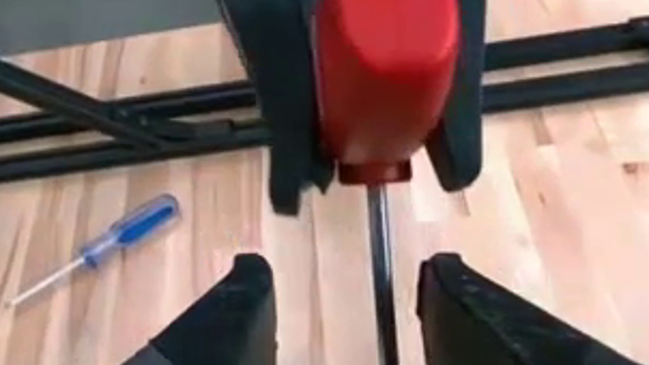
range to the surface at (557, 155) ... 61.8 cm
the surface at (493, 91)-the surface at (222, 359) closer to camera ... the surface at (222, 359)
distance from the surface at (222, 359) to the surface at (203, 20) ... 197.8 cm
the surface at (153, 228) distance from viewpoint ... 61.3 cm
depth at the surface at (203, 20) ... 195.8 cm
the surface at (74, 16) observed depth ... 205.2 cm
depth at the surface at (269, 18) ... 9.7 cm
